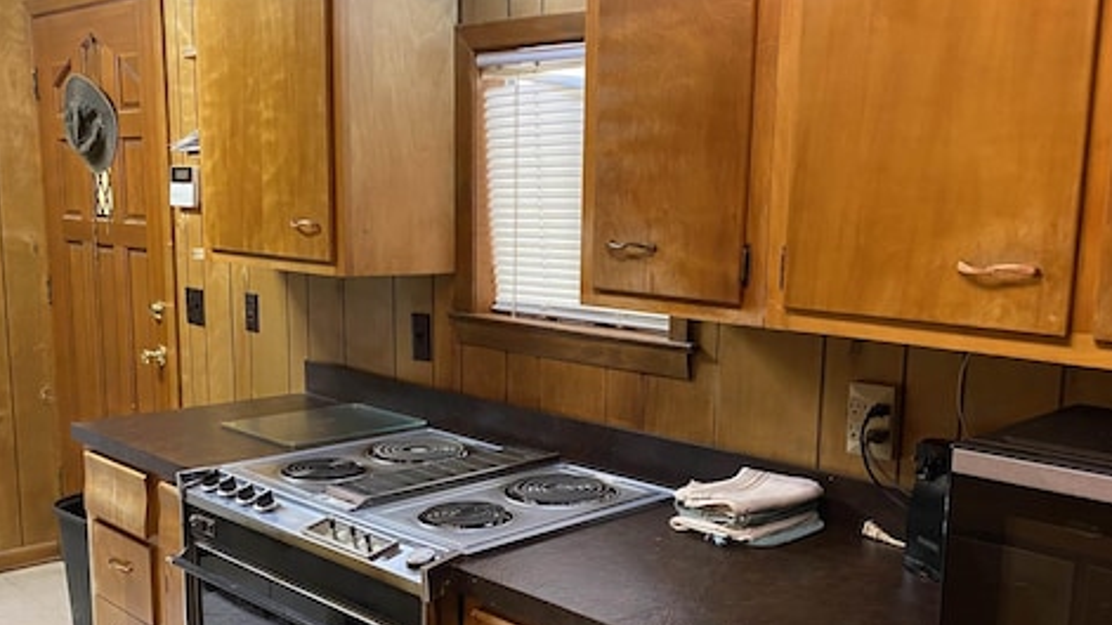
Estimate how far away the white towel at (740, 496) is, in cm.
183.0
